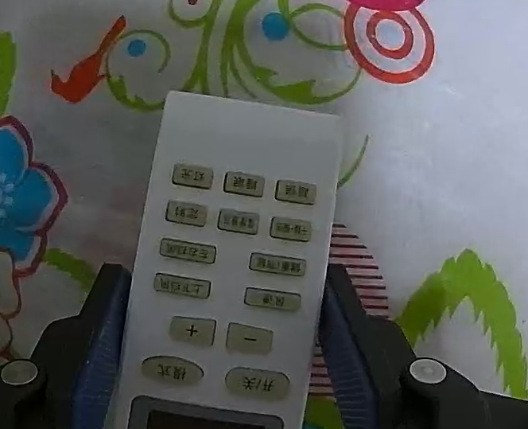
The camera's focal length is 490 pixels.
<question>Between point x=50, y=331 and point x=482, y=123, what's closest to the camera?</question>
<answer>Point x=50, y=331 is closest.</answer>
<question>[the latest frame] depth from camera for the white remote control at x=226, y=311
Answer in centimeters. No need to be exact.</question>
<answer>The white remote control at x=226, y=311 sits about 11 cm away.</answer>
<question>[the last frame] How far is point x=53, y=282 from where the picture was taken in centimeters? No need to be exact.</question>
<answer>Close to 12 cm.</answer>
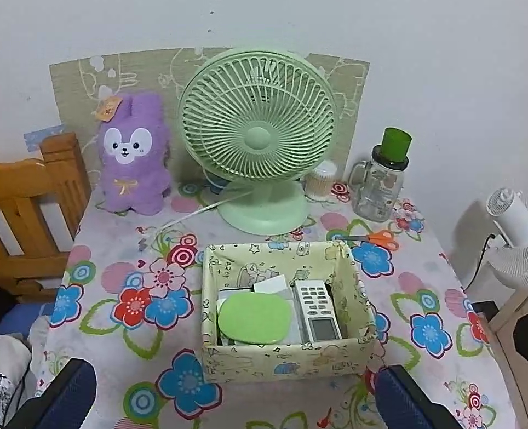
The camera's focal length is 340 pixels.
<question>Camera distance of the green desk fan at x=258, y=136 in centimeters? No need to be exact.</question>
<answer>I'd say 43 cm.</answer>
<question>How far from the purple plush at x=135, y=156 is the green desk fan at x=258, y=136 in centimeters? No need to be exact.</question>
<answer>Estimated: 25 cm.</answer>
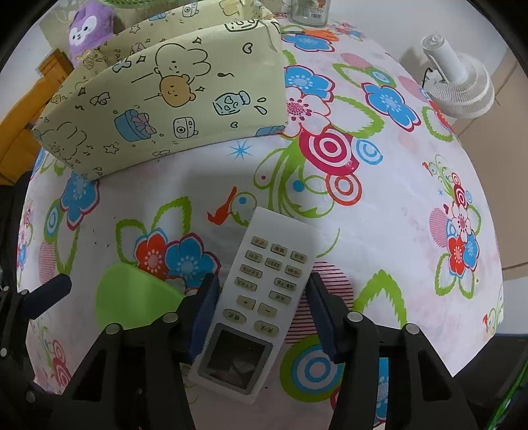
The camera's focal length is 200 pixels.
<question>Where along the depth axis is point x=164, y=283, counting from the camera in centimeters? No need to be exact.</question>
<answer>I'd say 12 cm.</answer>
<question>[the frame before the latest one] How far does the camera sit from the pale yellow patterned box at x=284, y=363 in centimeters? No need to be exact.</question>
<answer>It's 35 cm away.</answer>
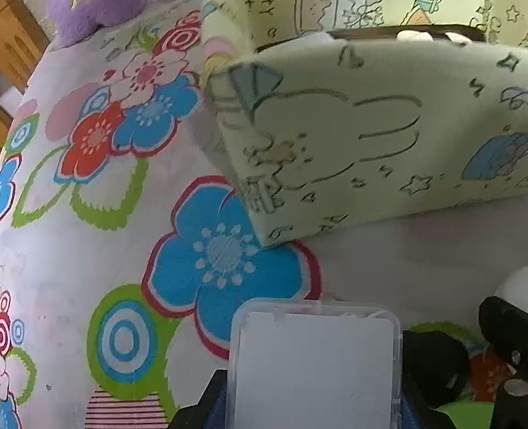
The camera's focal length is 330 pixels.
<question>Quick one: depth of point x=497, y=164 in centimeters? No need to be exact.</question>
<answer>The camera is 11 cm from point x=497, y=164.</answer>
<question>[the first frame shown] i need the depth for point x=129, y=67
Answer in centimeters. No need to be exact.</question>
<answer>I'd say 13 cm.</answer>
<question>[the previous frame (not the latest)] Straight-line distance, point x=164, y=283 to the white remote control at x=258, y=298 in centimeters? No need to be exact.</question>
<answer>Looks like 7 cm.</answer>
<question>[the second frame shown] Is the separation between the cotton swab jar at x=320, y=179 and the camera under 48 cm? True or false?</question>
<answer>False</answer>
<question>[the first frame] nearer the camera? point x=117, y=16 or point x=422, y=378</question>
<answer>Point x=422, y=378 is closest.</answer>
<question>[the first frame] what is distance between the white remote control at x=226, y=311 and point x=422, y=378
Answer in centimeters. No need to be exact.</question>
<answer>About 5 cm apart.</answer>
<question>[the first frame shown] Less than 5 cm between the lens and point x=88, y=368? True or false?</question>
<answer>False</answer>
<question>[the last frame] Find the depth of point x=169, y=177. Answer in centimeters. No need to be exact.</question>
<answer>The depth is 19 cm.</answer>
